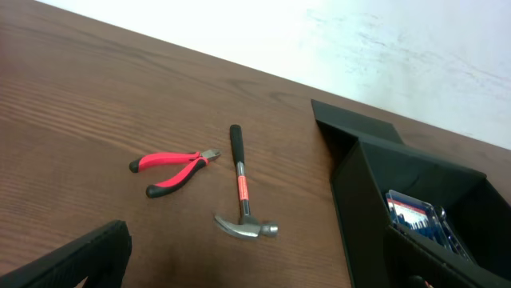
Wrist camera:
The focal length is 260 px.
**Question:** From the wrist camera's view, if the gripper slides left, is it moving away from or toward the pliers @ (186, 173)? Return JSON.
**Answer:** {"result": "toward"}

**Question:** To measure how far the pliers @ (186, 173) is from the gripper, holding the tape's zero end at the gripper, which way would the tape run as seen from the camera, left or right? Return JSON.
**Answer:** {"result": "left"}

